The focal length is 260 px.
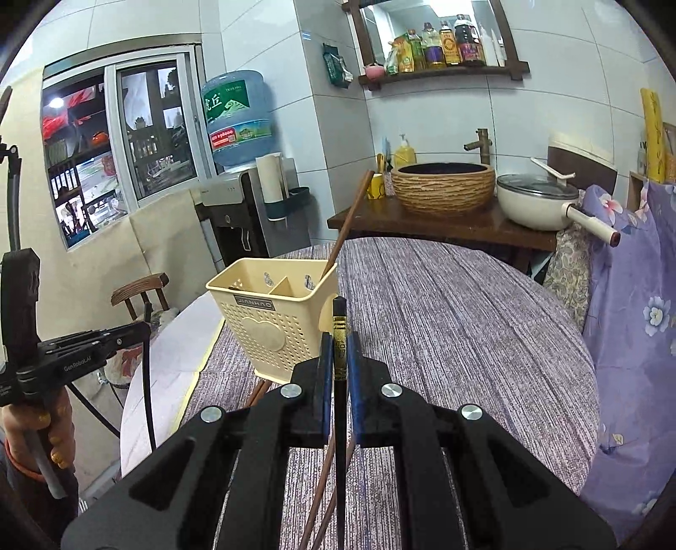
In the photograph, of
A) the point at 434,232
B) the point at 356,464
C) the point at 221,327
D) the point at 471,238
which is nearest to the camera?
the point at 356,464

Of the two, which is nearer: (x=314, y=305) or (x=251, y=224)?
(x=314, y=305)

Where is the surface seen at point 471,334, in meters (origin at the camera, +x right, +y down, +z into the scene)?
(0.193, 0.088, 0.334)

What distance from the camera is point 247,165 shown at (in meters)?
0.870

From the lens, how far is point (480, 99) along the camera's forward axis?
0.776 metres

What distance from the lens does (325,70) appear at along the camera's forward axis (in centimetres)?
80.2

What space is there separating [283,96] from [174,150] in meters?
0.546

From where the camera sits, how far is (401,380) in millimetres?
296

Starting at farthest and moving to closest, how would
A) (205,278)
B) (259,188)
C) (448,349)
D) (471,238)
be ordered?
(205,278)
(259,188)
(471,238)
(448,349)

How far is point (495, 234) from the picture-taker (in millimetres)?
631

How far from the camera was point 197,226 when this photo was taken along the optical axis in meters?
1.012

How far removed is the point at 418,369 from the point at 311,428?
0.912 ft

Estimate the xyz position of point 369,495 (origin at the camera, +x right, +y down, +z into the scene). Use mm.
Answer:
(29, 208, 177)

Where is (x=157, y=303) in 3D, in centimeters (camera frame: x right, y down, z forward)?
(-68.0, 11.4, 80.7)

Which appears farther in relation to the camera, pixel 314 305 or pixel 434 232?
pixel 434 232

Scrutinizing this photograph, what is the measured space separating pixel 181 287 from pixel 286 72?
3.242ft

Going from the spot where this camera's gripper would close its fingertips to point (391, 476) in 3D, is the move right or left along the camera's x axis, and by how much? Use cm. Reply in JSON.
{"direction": "right", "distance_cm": 5.0}

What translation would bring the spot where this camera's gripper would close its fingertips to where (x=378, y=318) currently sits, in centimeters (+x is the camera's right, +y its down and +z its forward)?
(6.4, 3.6, 28.0)

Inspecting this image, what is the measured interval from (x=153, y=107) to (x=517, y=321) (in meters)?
1.457

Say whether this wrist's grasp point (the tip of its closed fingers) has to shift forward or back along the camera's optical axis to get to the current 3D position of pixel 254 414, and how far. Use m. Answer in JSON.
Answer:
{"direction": "back", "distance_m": 0.065}

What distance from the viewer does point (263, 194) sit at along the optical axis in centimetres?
85.7

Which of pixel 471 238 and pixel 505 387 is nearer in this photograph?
pixel 505 387

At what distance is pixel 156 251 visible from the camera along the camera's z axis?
0.870 meters

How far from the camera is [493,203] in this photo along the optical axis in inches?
32.35

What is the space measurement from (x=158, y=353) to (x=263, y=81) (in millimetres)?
1062

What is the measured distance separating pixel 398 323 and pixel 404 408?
335 millimetres

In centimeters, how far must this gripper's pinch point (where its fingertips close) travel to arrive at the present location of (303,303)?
9.4
